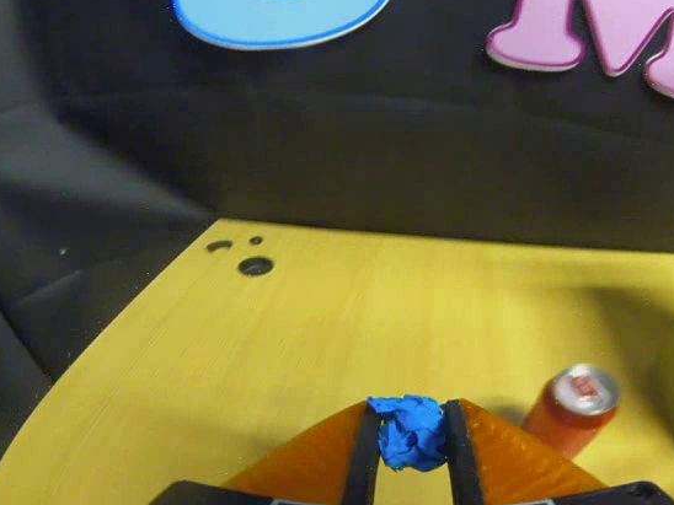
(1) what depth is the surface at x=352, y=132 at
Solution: Approximately 49.0 centimeters
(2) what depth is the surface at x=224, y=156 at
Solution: Approximately 55.9 centimeters
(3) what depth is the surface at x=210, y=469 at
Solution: Approximately 28.1 centimeters
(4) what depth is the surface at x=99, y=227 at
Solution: Approximately 62.2 centimeters
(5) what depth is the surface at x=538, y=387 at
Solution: Approximately 34.2 centimeters
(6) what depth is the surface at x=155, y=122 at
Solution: Approximately 52.9 centimeters
